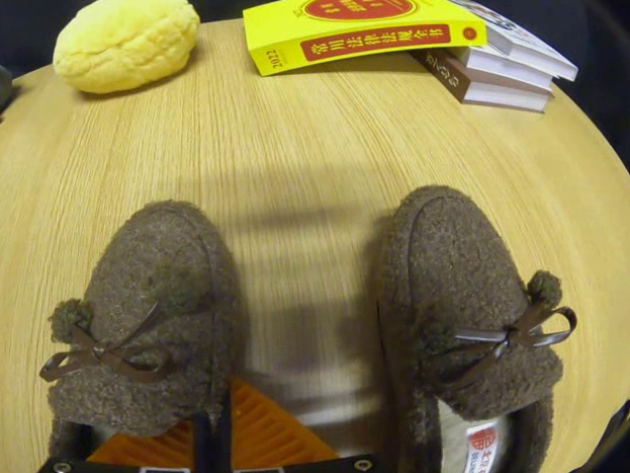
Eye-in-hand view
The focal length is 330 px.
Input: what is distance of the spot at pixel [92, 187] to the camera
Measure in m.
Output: ~0.226 m
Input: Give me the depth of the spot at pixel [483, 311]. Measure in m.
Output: ~0.129 m
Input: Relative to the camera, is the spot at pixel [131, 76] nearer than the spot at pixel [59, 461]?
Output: No
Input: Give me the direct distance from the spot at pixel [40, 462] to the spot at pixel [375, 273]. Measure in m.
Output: ~0.267 m
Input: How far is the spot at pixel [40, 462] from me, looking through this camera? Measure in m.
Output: ~0.110 m
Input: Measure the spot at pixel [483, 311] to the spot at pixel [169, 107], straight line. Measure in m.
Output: ~0.316 m
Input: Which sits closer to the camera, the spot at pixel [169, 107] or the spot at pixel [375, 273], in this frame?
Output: The spot at pixel [375, 273]
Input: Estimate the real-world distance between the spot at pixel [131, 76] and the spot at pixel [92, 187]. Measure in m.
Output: ~0.152 m
